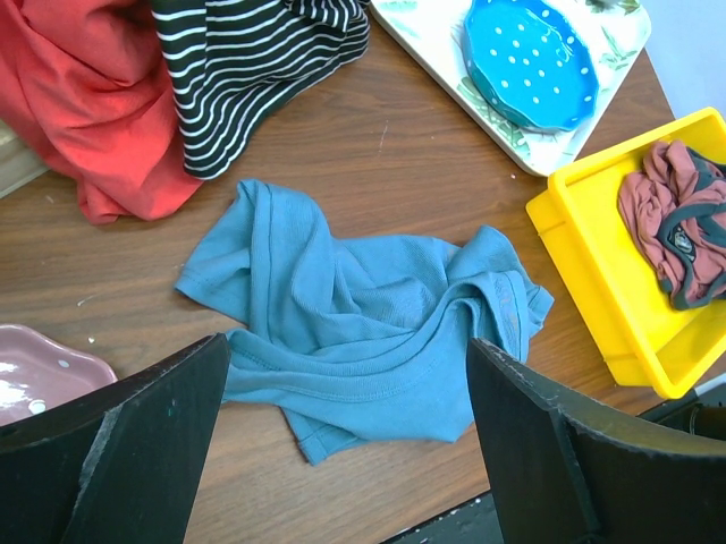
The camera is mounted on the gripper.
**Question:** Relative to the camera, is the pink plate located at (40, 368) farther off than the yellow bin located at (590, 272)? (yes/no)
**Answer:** No

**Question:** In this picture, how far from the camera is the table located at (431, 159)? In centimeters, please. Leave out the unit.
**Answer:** 45.1

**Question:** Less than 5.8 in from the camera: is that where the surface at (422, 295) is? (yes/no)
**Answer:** No

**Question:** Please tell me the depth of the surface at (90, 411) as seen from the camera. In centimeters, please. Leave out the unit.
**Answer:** 8.4

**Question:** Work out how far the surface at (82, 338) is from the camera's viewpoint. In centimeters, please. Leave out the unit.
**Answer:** 28.9

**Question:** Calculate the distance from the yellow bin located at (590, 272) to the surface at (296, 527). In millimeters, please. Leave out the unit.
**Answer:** 350

